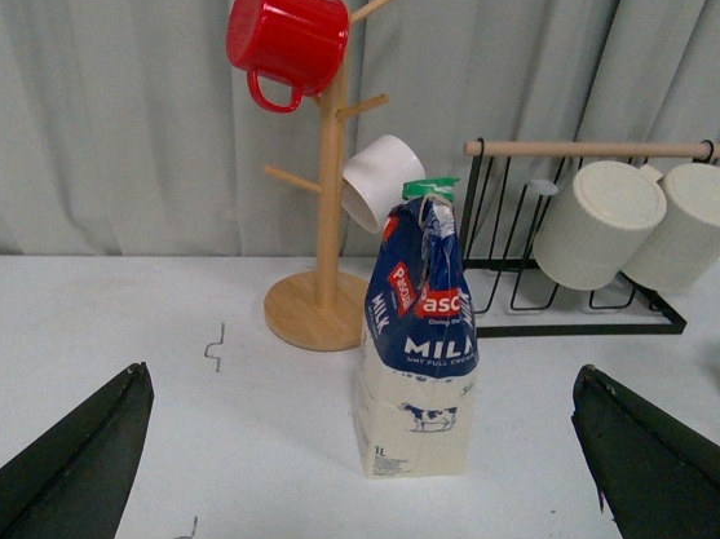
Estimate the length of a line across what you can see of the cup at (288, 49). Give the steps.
True size ~ 8.9 cm
Edge pixels: (227, 30), (339, 66)
Size in the image = sqrt((339 - 227)**2 + (66 - 30)**2) = 118 px
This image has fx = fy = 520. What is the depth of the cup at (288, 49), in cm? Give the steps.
Distance from the camera = focal length * true size / size in the image = 520 * 8.9 / 118 = 39.2 cm
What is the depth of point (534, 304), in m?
0.558
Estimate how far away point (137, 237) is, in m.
0.612
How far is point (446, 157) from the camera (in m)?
0.551
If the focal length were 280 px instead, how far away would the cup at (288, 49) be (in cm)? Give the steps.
Distance from the camera = focal length * true size / size in the image = 280 * 8.9 / 118 = 21.1 cm
